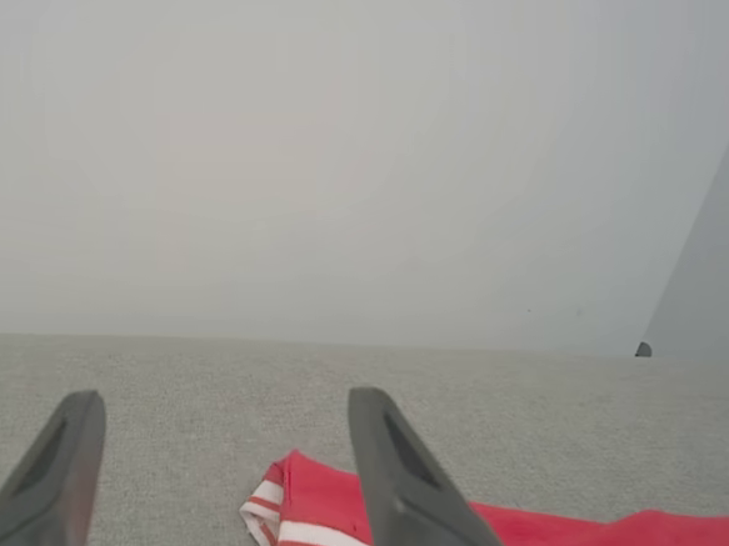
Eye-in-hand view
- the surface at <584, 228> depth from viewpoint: 79.7 cm.
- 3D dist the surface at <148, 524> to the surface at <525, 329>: 64.8 cm.
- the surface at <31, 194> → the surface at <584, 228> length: 64.0 cm.
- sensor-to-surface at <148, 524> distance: 26.8 cm.
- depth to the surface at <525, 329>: 84.1 cm.
